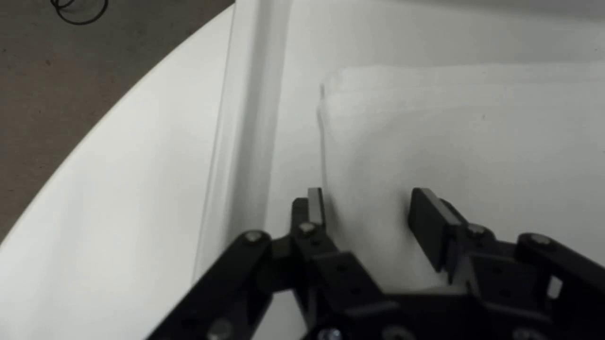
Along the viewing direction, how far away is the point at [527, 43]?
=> 8.0 inches
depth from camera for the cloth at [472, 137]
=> 6.8 inches
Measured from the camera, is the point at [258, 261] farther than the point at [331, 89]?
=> no
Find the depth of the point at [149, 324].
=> 6.5 inches
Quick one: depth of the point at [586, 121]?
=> 7.0 inches
